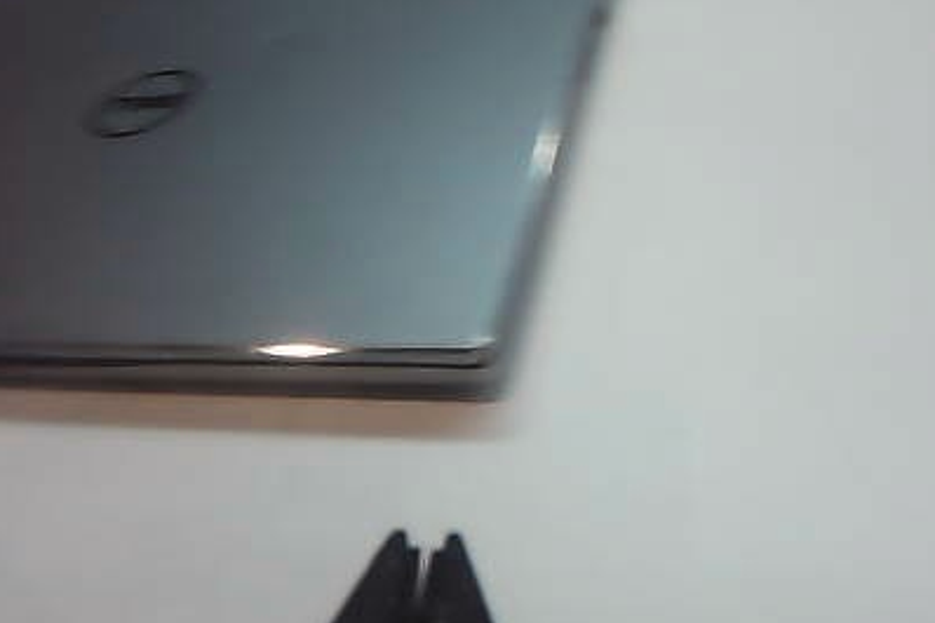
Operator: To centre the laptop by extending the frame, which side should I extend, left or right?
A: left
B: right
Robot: A
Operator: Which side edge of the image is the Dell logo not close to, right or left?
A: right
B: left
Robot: A
